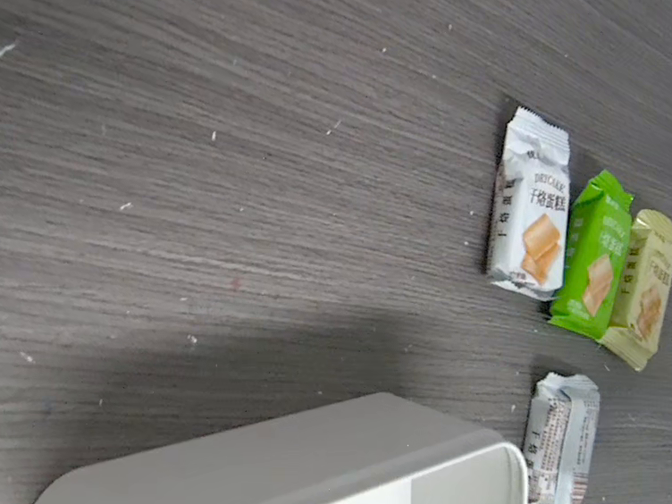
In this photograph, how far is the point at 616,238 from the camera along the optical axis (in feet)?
1.303

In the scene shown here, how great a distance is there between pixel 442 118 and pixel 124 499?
218mm

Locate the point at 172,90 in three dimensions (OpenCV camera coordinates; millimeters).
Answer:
(-57, -53, 204)

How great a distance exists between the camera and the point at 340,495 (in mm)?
189

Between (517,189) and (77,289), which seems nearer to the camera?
(77,289)

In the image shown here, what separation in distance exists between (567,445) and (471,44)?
0.693 ft

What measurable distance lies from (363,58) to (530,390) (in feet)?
0.678

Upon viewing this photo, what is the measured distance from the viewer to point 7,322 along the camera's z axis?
166 millimetres

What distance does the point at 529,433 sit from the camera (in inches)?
14.75

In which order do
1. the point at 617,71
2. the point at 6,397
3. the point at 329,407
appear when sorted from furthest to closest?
the point at 617,71 → the point at 329,407 → the point at 6,397

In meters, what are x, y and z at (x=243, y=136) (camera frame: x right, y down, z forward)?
(-0.036, -0.041, 0.227)

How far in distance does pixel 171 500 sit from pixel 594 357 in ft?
1.058

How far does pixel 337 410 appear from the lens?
259 millimetres

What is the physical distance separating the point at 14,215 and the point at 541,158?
266 millimetres

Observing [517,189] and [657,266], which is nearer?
[517,189]

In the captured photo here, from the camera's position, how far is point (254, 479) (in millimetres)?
189

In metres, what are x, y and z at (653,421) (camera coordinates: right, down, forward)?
(0.206, 0.111, 0.489)

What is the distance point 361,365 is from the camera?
280 mm

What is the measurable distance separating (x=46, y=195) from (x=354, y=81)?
0.141 m

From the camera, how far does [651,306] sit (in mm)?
436

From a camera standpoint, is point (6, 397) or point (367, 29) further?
point (367, 29)

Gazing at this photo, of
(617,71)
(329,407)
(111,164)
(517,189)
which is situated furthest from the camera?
(617,71)

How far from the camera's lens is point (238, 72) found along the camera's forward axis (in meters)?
0.224
